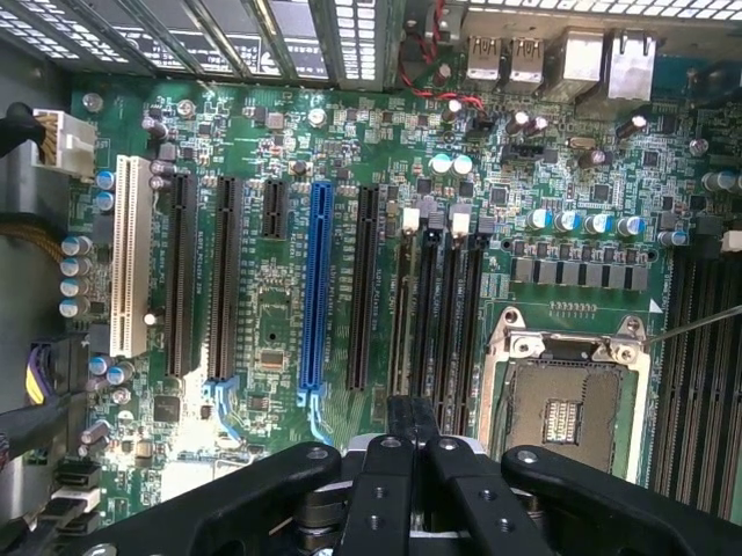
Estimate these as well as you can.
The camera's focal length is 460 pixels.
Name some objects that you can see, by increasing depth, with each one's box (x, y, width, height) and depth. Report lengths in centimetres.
- black cable: [0, 393, 87, 68], 14.4 cm
- white power connector: [32, 109, 65, 69], 18.2 cm
- red wire: [398, 0, 87, 111], 18.4 cm
- green motherboard: [73, 76, 632, 448], 20.1 cm
- white power connector: [51, 488, 50, 25], 20.4 cm

